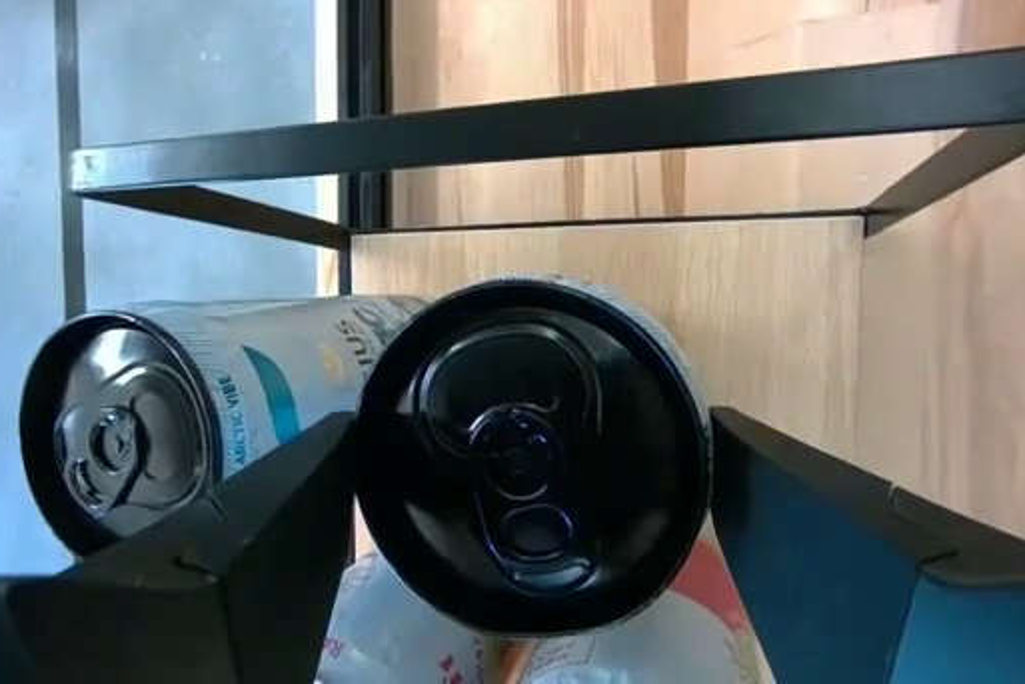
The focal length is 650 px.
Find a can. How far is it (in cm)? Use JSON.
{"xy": [172, 385], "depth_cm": 12.1}
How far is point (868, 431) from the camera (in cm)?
25.6
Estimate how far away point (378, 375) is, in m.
0.101
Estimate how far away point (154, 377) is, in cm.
12.3
